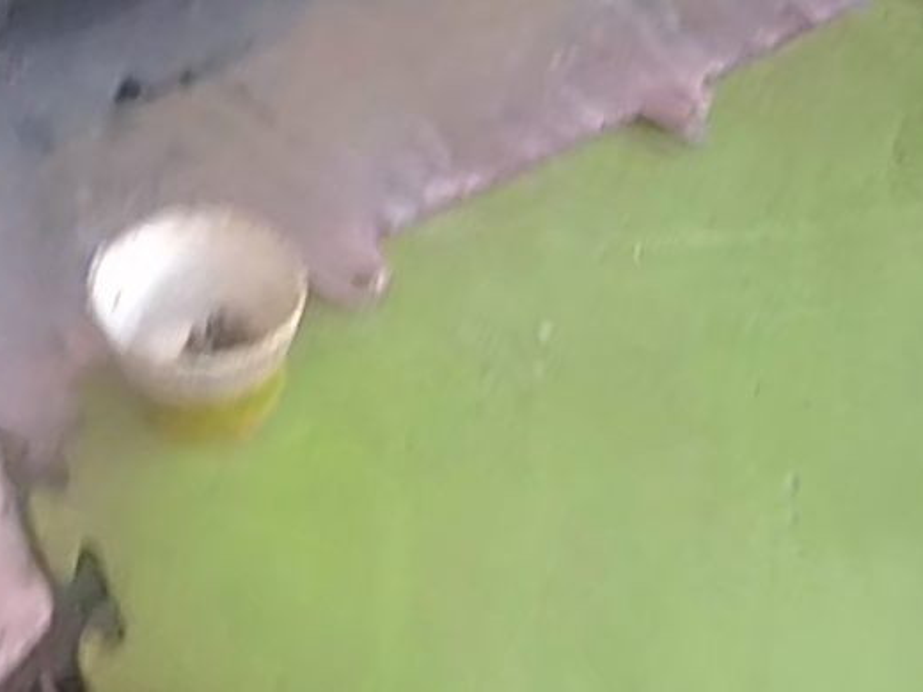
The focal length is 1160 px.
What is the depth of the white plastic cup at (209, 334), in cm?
55.9
